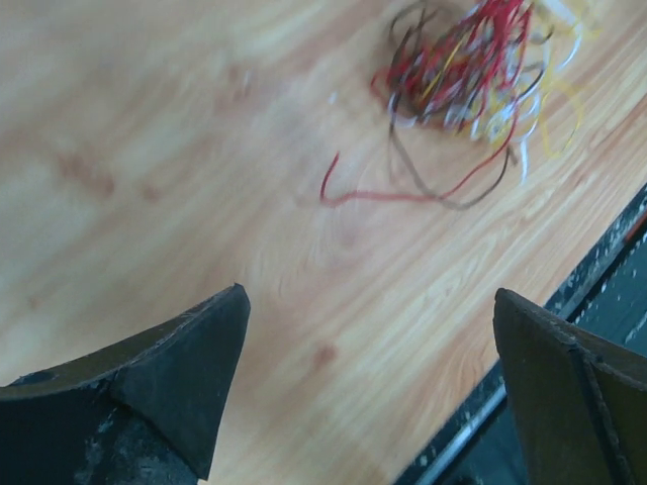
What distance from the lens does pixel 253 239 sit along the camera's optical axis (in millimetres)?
261

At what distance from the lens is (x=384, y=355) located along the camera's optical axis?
11.82 inches

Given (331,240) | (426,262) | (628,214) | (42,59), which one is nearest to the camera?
(42,59)

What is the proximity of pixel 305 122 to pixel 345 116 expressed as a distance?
1.02 inches

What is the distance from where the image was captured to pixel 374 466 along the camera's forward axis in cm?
30.8

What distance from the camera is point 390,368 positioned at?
0.995 feet

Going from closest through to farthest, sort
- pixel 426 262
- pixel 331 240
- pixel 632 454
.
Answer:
pixel 632 454, pixel 331 240, pixel 426 262

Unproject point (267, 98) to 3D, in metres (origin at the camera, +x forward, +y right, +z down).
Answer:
(0.254, -0.031, -0.082)

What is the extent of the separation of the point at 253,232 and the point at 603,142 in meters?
0.307

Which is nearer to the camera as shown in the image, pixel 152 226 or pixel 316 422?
pixel 152 226

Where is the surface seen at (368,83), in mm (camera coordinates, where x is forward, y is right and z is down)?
(274, 29, -100)

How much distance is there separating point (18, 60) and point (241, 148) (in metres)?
0.104

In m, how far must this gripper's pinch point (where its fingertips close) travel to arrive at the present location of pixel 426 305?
0.172

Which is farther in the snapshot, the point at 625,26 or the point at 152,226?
the point at 625,26

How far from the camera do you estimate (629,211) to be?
375 millimetres

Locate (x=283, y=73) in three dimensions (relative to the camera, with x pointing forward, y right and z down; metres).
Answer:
(0.256, -0.022, -0.097)

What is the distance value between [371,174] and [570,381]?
0.690 ft

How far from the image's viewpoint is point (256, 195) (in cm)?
25.9

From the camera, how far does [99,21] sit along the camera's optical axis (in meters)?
0.224

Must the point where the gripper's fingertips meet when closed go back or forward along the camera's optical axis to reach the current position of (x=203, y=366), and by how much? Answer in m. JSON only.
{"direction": "back", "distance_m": 0.036}

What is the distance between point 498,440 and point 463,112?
0.263 metres

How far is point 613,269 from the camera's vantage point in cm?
37.6

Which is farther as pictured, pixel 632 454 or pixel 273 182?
pixel 273 182

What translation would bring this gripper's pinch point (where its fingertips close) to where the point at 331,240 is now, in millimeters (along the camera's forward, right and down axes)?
(129, -10, -20)

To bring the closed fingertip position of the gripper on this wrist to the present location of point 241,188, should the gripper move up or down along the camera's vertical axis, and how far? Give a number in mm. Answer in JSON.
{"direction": "up", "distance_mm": 49}

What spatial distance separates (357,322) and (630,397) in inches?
8.97

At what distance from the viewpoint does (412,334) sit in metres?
0.307
